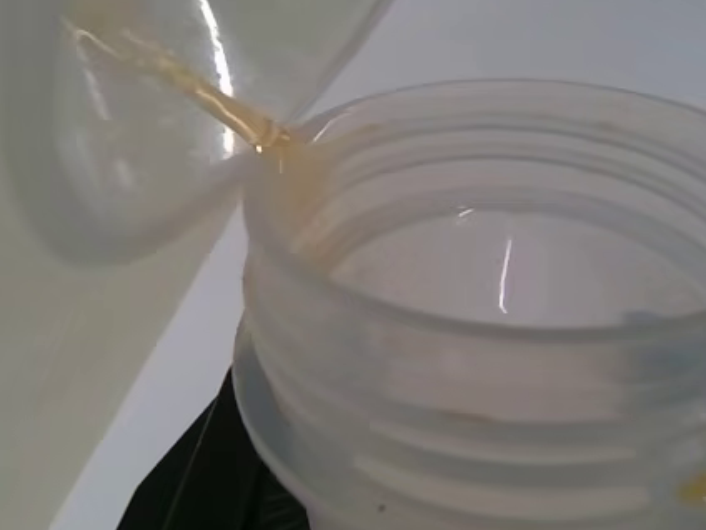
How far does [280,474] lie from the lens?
0.220 ft

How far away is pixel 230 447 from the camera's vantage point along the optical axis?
0.067 meters

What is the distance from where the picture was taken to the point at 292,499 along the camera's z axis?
0.220 ft

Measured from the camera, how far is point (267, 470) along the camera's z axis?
0.066m

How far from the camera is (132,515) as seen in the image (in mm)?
65

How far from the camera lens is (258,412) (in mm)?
69

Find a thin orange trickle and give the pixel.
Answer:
(177, 74)

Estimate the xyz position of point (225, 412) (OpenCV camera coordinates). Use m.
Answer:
(-0.013, 0.015, 0.070)

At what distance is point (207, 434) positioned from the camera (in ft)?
0.225

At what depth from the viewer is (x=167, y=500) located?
0.065m
